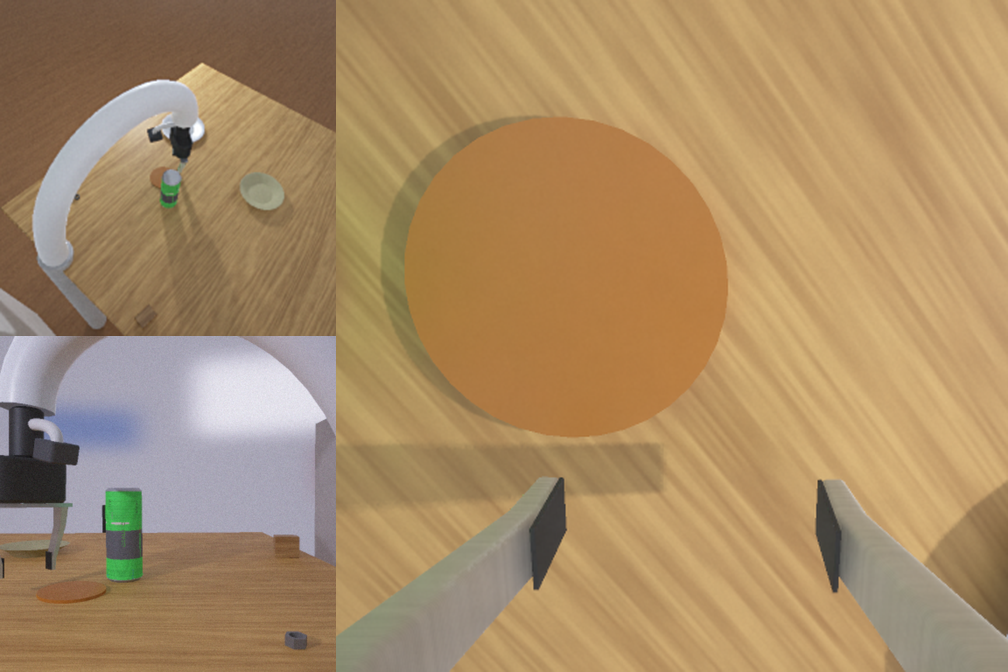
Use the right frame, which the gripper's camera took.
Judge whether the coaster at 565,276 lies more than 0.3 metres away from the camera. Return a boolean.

False

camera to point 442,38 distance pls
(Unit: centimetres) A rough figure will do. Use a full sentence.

Looking through the camera, point 442,38 is about 15 centimetres away.

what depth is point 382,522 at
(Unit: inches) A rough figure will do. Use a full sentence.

Along the camera's viewing axis, point 382,522 is 7 inches out.

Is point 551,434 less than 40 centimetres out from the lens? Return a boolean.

True

